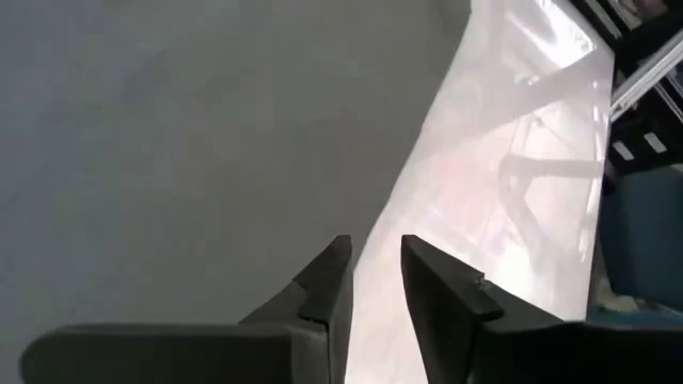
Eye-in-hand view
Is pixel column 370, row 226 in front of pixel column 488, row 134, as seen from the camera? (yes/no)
yes
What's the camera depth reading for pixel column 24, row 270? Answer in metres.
Pixel column 24, row 270 is at a depth of 0.143 meters.
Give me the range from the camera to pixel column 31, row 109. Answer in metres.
The z-distance from the camera to pixel column 31, row 109 is 0.155 meters.
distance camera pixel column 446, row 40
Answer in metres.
The camera is separated from pixel column 446, row 40 by 0.309 meters.
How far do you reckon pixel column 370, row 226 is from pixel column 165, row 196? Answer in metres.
A straight line from pixel column 370, row 226 to pixel column 165, row 196 would be 0.122 meters long.
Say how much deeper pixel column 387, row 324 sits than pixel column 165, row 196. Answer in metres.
Relative to the camera, pixel column 387, row 324 is deeper than pixel column 165, row 196 by 0.046 meters.
